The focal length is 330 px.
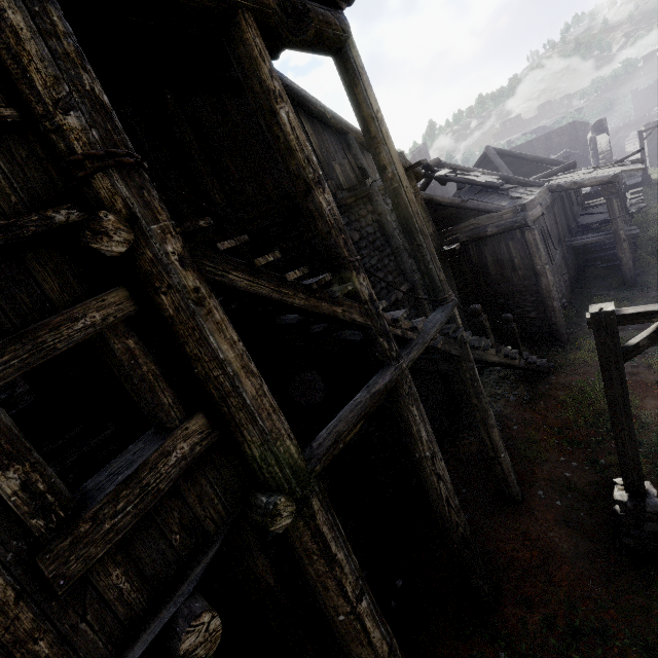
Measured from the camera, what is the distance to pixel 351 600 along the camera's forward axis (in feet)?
11.7

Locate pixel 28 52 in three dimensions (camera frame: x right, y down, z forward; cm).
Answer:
(-210, -193, 229)

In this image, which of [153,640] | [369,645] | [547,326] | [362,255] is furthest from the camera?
[547,326]

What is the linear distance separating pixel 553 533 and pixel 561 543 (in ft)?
0.77

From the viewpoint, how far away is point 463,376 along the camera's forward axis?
6.85 meters

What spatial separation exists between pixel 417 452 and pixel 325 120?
7.67m

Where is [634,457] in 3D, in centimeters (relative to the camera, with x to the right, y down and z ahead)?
(503, 210, 541)

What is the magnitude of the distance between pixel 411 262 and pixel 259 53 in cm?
716

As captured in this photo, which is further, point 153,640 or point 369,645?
point 369,645

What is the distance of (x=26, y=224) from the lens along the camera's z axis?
7.40ft

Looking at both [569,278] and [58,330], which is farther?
[569,278]

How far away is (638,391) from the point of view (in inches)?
370

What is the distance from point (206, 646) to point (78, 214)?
326 cm

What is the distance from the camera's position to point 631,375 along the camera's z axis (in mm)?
10039

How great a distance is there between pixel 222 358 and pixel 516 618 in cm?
698

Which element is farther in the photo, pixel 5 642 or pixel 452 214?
pixel 452 214

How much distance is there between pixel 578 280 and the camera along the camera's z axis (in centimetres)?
1698

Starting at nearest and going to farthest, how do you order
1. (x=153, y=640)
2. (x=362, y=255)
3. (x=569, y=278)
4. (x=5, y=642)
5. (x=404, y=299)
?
(x=5, y=642) → (x=153, y=640) → (x=362, y=255) → (x=404, y=299) → (x=569, y=278)

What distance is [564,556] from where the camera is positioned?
6363mm

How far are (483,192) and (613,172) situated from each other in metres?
5.62

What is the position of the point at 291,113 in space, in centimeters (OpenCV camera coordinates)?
(-46, -261, 399)

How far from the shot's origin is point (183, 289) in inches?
109

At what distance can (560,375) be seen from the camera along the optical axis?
1112 cm
